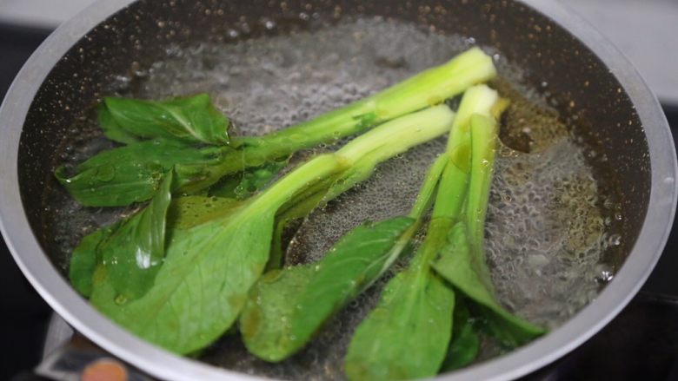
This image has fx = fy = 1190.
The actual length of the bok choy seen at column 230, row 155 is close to 17.7 cm.
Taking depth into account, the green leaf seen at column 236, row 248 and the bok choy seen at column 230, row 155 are 5.2 cm apart.
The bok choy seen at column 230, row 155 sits 45.9 cm from the camera.
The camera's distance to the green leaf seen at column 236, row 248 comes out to 42.1 cm.
